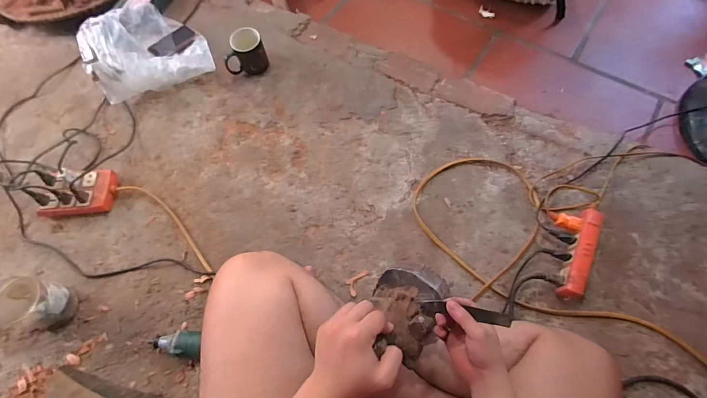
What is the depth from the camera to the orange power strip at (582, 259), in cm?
76.3
